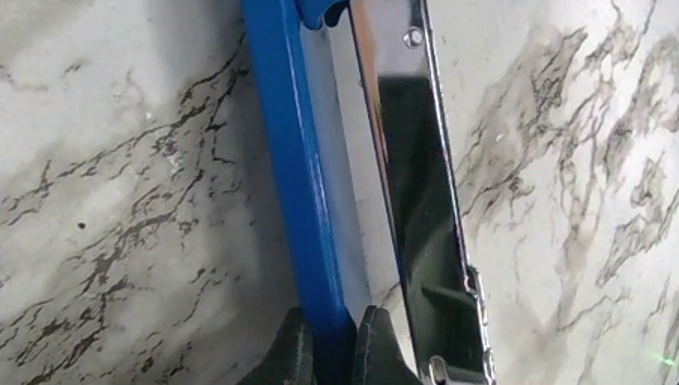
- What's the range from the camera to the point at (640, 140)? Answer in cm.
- Roughly 27.4 cm from the viewpoint.
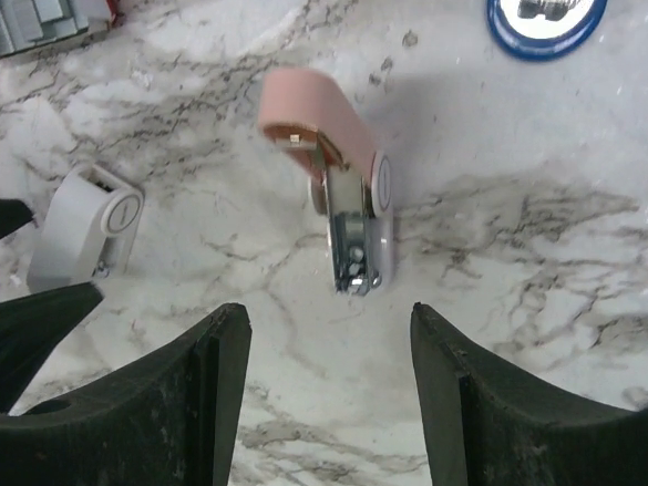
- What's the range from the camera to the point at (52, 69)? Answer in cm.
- Roughly 23.5 cm from the viewpoint.
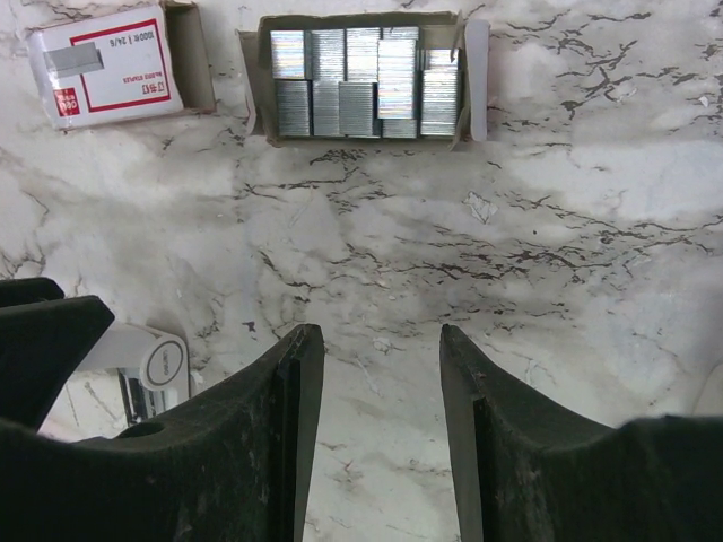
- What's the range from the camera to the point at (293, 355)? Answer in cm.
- Roughly 11.6 cm from the viewpoint.
